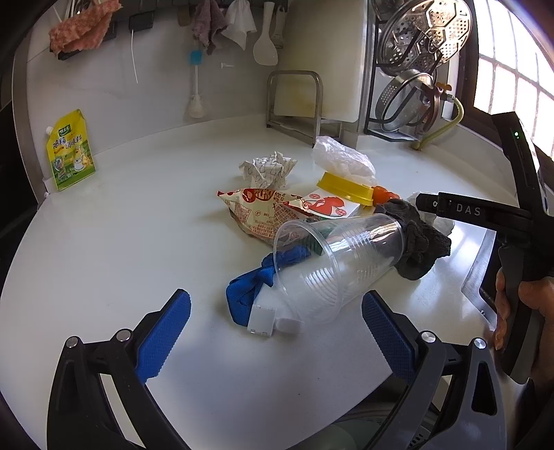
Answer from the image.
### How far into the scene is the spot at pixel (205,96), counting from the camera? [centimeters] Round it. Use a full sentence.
The distance between the lens and the spot at pixel (205,96) is 44 cm.

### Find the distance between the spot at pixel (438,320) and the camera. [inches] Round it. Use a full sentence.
The spot at pixel (438,320) appears at a camera distance of 5 in.

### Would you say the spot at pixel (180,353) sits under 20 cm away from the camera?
Yes.

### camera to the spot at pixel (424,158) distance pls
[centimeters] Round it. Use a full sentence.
The distance from the camera to the spot at pixel (424,158) is 48 cm.

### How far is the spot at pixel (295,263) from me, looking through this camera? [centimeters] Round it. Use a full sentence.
The camera sees the spot at pixel (295,263) at a depth of 18 cm.

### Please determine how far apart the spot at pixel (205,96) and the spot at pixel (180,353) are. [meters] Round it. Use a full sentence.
Taking depth into account, the spot at pixel (205,96) and the spot at pixel (180,353) are 0.55 m apart.

